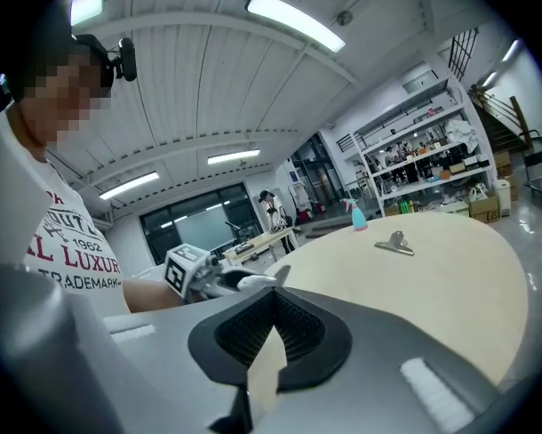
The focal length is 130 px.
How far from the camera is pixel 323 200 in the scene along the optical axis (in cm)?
570.4

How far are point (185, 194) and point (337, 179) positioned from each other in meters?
6.581

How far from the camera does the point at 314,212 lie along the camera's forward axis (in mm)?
5250

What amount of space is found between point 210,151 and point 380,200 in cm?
346.0

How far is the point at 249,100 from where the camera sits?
5.699 ft

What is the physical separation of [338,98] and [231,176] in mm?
3587

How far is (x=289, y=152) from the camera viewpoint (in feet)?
12.518

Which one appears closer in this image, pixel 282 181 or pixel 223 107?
pixel 223 107

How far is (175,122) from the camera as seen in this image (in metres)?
1.505

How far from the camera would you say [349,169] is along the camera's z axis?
633.5 centimetres

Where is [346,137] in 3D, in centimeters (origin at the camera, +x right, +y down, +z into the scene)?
(388.3, -413.3, 578.5)

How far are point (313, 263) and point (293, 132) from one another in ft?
11.575

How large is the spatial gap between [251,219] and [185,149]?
9.626 feet

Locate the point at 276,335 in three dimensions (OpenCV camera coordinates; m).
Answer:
(0.014, 0.320, 0.294)

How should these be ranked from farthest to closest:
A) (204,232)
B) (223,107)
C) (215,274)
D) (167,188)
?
1. (204,232)
2. (167,188)
3. (223,107)
4. (215,274)

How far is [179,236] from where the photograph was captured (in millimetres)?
3481

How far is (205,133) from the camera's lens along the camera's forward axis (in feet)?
6.735

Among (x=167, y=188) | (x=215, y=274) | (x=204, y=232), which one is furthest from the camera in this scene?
(x=204, y=232)

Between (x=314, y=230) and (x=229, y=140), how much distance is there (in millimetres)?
3203

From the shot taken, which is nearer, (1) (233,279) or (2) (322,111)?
(1) (233,279)

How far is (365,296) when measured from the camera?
28.2 centimetres

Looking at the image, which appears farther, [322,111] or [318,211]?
[318,211]

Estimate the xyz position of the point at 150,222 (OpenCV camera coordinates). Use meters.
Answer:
(-3.511, 0.181, 3.171)
